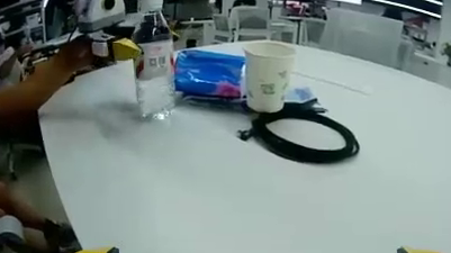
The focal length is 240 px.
**Width of the white paper cup at [270, 60] greater than 4 cm?**
Yes.

**From where this photo was taken, how far away is the white paper cup at [270, 60], in cm? A rough figure will do.**
28

**What's the distance from my viewpoint to the bottle at [153, 35], in cm? A rough figure will do.**
28

